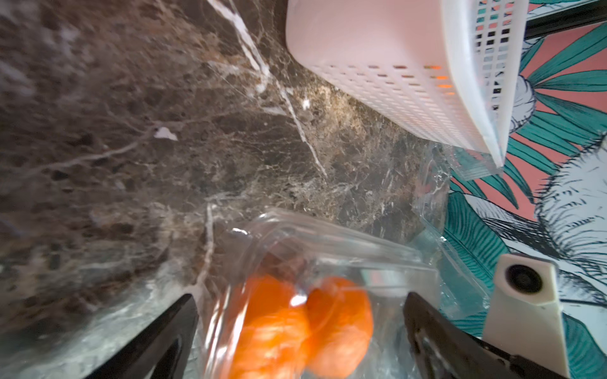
Range to point x=182, y=51 (m)? 0.104
Is point x=172, y=351 more distant from the camera than 0.044 m? True or false? True
Am I right that point x=57, y=220 is closer to the camera than point x=192, y=359, or not? True or false? True
Which is the more distant of point x=412, y=216 and point x=248, y=180? point x=412, y=216
